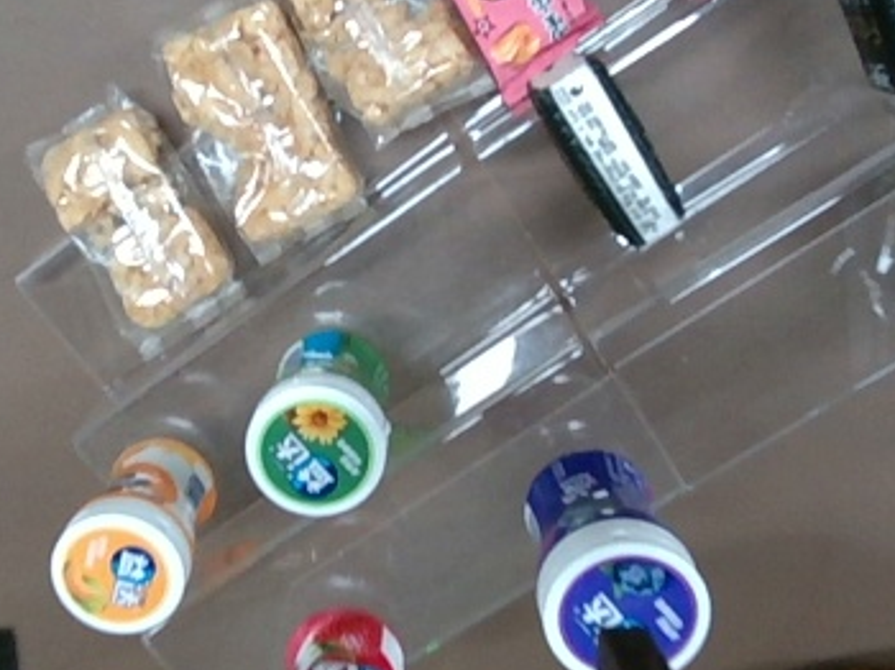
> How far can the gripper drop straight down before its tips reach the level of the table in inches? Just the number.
15.2
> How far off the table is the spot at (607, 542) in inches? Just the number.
8.8
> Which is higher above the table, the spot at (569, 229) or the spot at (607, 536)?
spot at (607, 536)
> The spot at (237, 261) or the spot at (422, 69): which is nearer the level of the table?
spot at (237, 261)
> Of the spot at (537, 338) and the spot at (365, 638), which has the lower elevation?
spot at (537, 338)
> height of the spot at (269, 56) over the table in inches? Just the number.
2.0
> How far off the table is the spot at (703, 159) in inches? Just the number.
0.0
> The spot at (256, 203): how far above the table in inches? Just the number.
1.9
